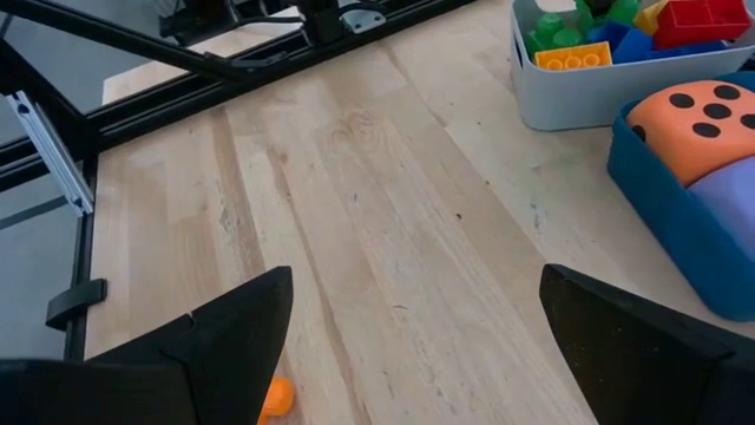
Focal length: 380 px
What is the full left/right, up/down, forward/back move of the jaws toward the orange dotted die seen at [693, 122]?
A. right 22cm, up 2cm and forward 19cm B. left 22cm, down 2cm and forward 19cm C. left 22cm, up 2cm and forward 19cm D. right 22cm, down 2cm and forward 19cm

A.

